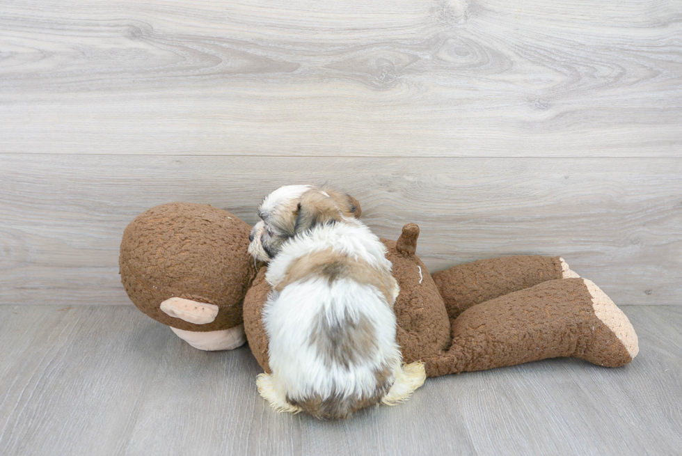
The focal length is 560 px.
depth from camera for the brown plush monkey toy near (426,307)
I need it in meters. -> 0.662
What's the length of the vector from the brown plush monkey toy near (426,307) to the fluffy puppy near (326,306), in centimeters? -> 15.5
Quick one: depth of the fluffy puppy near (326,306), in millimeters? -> 559
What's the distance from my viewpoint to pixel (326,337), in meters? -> 0.558
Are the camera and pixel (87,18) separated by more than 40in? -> no
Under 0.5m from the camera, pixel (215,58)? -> no
